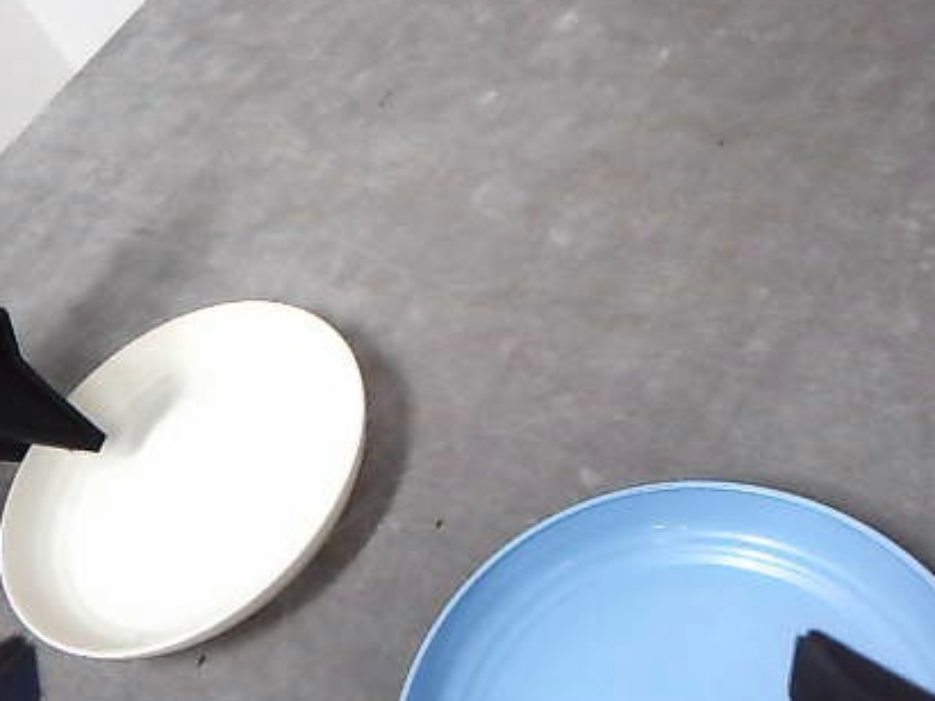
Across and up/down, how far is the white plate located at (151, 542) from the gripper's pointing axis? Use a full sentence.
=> In the tool frame, pointing the fingers straight at the white plate located at (151, 542) calls for a shift of 5.1 inches left and 6.5 inches down.
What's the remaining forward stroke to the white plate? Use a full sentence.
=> Along where the gripper points, the separation between its tips and the white plate is 13.5 inches.
